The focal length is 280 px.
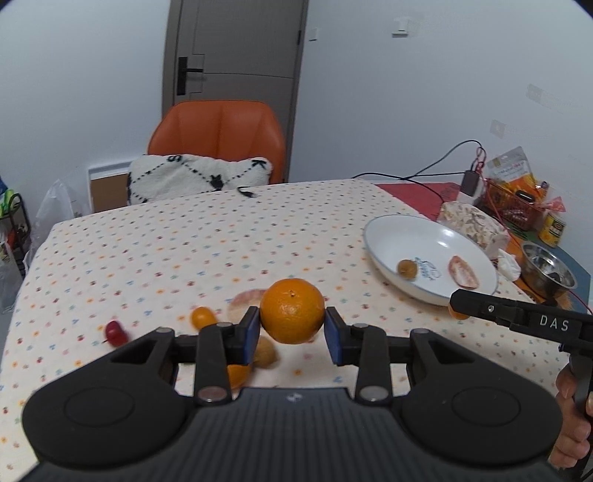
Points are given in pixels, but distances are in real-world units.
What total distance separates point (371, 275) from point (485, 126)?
82.7 centimetres

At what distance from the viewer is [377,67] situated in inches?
42.16

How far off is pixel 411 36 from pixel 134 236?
1264 millimetres

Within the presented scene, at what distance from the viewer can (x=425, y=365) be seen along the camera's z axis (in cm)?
7.0

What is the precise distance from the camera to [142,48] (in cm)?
106.7

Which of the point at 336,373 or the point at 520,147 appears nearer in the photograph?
the point at 336,373

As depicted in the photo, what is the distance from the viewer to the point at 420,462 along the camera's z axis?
36 mm

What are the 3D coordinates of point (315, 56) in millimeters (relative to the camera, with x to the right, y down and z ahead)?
(133, -1203, 1431)

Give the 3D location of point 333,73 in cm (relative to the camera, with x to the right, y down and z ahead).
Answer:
(22.3, -99.8, 134.7)

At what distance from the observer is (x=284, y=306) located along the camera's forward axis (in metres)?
0.140

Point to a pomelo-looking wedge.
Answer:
(242, 301)

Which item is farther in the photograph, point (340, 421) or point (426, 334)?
point (426, 334)

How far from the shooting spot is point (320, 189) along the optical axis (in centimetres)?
59.3

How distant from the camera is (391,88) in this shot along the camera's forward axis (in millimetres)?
1046

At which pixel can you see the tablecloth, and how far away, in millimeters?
(185, 244), 363 millimeters

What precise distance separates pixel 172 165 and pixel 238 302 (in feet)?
2.218

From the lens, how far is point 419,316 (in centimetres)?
29.1

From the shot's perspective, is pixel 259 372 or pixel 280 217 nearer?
pixel 259 372

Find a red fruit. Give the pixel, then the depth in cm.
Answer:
(115,333), 20.3 cm

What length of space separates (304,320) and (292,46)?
191.6 centimetres
